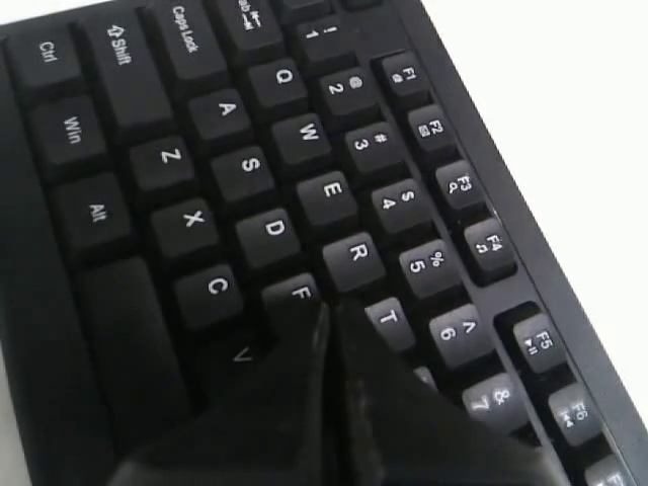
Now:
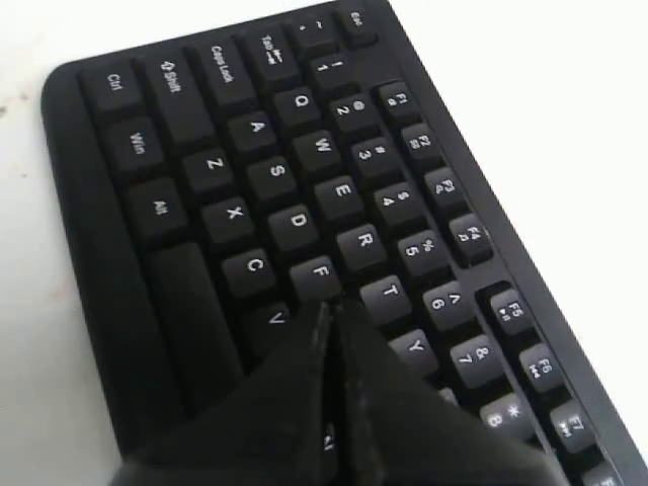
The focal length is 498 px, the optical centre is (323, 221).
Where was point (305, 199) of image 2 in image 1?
[284, 201]
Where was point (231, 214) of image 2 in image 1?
[189, 220]
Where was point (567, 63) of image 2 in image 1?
[609, 31]
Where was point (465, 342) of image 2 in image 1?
[482, 385]
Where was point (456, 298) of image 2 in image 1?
[470, 326]
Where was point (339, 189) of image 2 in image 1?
[328, 188]
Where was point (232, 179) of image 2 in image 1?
[192, 176]
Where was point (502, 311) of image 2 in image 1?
[528, 342]
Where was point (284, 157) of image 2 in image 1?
[259, 147]
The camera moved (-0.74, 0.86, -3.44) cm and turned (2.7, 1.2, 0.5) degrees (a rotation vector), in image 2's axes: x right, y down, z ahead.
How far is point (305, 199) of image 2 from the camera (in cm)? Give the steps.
In image 1: (284, 201)
Lens distortion: small
Corrected for the turn = (284, 201) rotated by (-2.7, -1.2, -0.5) degrees = (273, 225)
Disparity in x = 273 - 305 = -32 px
Pixels from centre = 273 - 323 = -50 px
Depth = (focal length * move right - pixels from centre * move ahead) / disparity = (498 * (-0.74) - (-50) * (-3.44)) / (-32) = (-368.52 - 172) / (-32) = -540.52 / (-32) = 16.9 cm
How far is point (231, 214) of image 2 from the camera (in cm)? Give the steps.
In image 1: (189, 220)
Lens distortion: small
Corrected for the turn = (189, 220) rotated by (-2.7, -1.2, -0.5) degrees = (178, 245)
Disparity in x = 178 - 231 = -53 px
Pixels from centre = 178 - 323 = -145 px
Depth = (focal length * move right - pixels from centre * move ahead) / disparity = (498 * (-0.74) - (-145) * (-3.44)) / (-53) = (-368.52 - 498.8) / (-53) = -867.32 / (-53) = 16.4 cm
